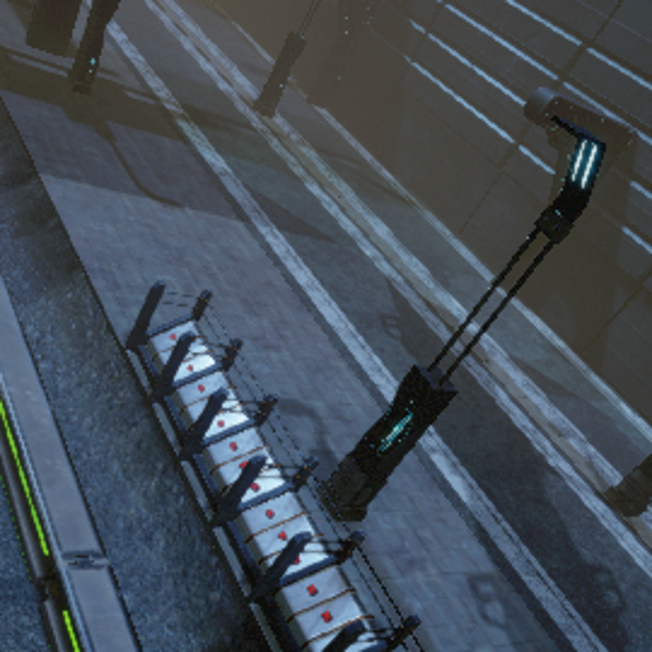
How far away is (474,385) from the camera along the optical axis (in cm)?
1775

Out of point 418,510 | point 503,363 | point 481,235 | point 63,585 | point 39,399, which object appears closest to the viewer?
point 63,585

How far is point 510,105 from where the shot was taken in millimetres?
26034

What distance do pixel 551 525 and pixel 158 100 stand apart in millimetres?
16060

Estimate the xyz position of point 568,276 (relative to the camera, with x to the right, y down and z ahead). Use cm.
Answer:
(649, -110, 2380)

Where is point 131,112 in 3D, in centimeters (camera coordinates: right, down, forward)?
(-527, -550, 2127)

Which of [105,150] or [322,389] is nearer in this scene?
[322,389]

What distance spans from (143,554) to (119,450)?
1.82 metres

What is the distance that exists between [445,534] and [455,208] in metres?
16.6

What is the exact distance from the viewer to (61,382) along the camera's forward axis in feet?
38.7

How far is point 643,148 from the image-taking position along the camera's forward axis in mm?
22721

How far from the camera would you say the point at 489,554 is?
1245 cm

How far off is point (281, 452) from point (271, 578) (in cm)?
337

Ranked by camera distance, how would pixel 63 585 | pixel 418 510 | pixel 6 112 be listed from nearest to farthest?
pixel 63 585
pixel 418 510
pixel 6 112

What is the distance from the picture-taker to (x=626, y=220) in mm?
22675

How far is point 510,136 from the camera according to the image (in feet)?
85.5

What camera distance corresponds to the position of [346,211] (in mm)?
23360

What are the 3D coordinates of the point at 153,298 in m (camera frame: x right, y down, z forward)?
(-2.60, -0.38, 11.50)

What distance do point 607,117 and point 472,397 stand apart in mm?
9023

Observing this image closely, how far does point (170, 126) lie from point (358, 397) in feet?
36.0

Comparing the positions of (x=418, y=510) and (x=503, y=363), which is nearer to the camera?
(x=418, y=510)

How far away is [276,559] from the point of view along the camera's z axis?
27.9ft

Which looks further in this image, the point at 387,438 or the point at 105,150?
the point at 105,150
